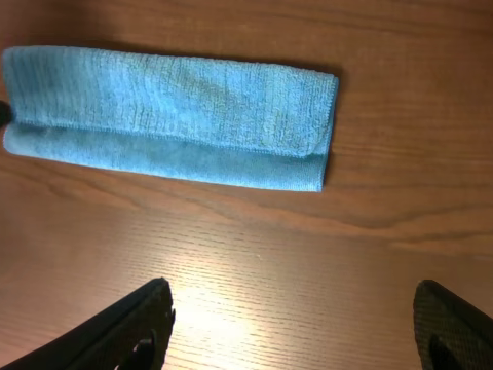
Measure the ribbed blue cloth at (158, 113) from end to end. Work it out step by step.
True span ≈ 31.1 cm
Edge pixels: (9, 97), (331, 133)
Span in the image = √((331 - 9)² + (133 - 97)²) = 324 px
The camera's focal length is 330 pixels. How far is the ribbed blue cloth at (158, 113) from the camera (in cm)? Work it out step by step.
Depth = focal length · true span / span in the image = 330 · 31.1 / 324 = 31.7 cm
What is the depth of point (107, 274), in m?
0.345
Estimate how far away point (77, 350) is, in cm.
5.6
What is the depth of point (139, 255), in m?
0.339
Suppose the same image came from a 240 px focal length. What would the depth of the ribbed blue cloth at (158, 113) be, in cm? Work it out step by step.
Depth = focal length · true span / span in the image = 240 · 31.1 / 324 = 23.0 cm
